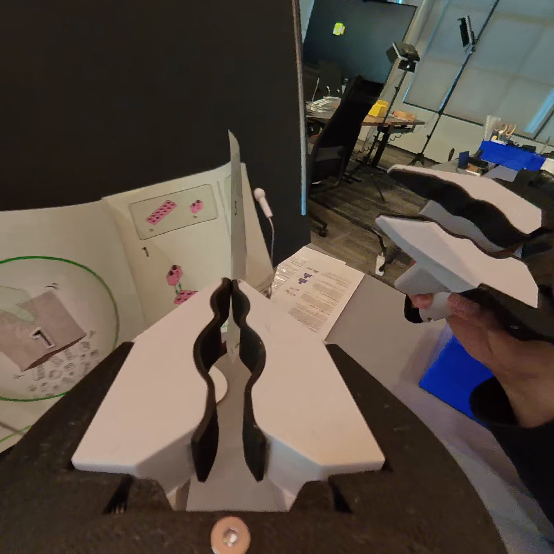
Q: For point column 397, row 249 and the instruction booklet near column 13, row 304, whose distance to the camera is larger? Answer in a sentence.
A: As for point column 397, row 249 and the instruction booklet near column 13, row 304, the farther away is point column 397, row 249.
Q: For the black backboard near column 56, row 49 and the printed sheet near column 315, row 291, whose distance to the camera is larger? Answer in a sentence.
A: As for the black backboard near column 56, row 49 and the printed sheet near column 315, row 291, the farther away is the printed sheet.
Q: For point column 546, row 9 and the blue bin near column 455, row 376, whose distance to the camera is larger? Answer in a sentence.
A: As for point column 546, row 9 and the blue bin near column 455, row 376, the farther away is point column 546, row 9.
Q: For point column 174, row 361 and point column 108, row 10, whose distance to the camera is larger? Answer in a sentence.
A: As for point column 174, row 361 and point column 108, row 10, the farther away is point column 108, row 10.
Q: For point column 414, row 469 and point column 380, row 173, whose distance to the camera is larger? Answer in a sentence.
A: As for point column 414, row 469 and point column 380, row 173, the farther away is point column 380, row 173.
Q: Judge whether point column 63, row 317 lies more than 10 cm away from the camera.
A: yes
Q: what's the real distance the printed sheet near column 315, row 291 to the instruction booklet near column 13, row 304
Answer in a sentence.
A: Measured point to point, the printed sheet near column 315, row 291 and the instruction booklet near column 13, row 304 are 50.5 cm apart.
